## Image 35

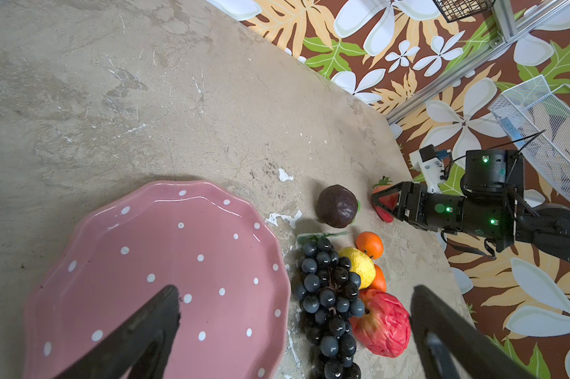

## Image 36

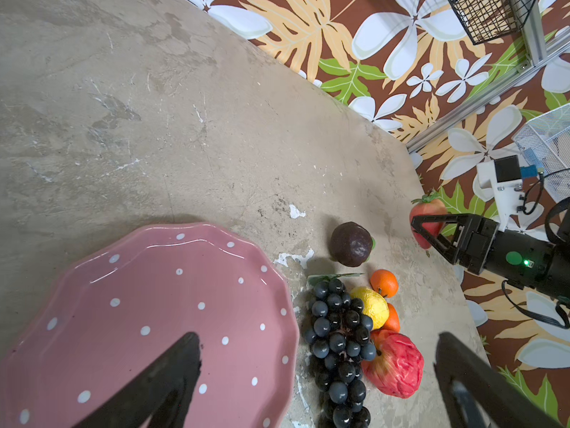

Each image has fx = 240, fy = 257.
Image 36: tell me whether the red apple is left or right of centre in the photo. right
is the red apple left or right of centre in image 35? right
